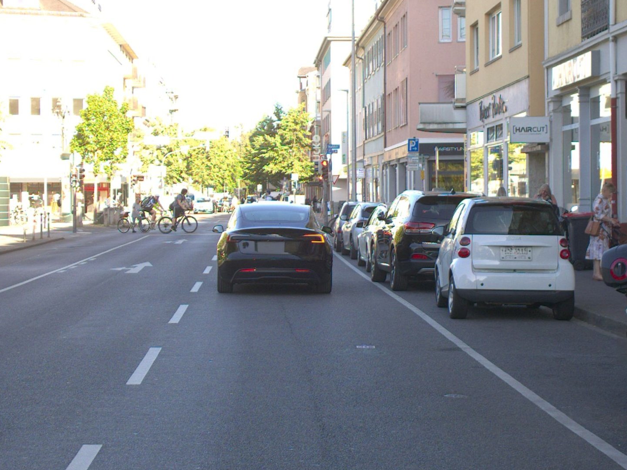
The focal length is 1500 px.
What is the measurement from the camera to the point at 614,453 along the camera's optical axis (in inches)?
361

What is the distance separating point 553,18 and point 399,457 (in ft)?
97.1

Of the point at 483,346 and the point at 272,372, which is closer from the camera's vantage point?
the point at 272,372

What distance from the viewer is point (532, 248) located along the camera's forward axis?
741 inches

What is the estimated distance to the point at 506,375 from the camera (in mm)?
13111

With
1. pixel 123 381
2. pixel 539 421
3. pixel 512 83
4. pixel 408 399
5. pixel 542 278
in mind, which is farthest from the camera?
pixel 512 83

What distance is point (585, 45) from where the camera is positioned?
106 feet

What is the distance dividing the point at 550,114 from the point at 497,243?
19.1 metres

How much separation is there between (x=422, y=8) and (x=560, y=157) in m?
33.5

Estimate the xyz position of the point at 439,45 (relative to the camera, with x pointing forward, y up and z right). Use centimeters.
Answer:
(6694, 841, 564)

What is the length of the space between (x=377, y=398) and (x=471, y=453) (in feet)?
8.37

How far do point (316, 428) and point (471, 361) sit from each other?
14.9 ft

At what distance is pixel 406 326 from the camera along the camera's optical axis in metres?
17.9

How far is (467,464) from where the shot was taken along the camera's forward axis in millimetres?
8830

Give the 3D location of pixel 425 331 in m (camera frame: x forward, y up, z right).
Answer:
(17.14, -1.09, 1.28)

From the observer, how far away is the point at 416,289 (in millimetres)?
25015

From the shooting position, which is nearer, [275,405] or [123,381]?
[275,405]

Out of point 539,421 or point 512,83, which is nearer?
point 539,421

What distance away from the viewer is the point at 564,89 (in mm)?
34723

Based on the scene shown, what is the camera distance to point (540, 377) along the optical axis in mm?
13201

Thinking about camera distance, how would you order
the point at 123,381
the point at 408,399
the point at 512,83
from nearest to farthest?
the point at 408,399 → the point at 123,381 → the point at 512,83

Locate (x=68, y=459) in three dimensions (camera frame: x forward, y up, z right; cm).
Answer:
(874, -131, -143)

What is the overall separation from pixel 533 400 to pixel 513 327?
248 inches
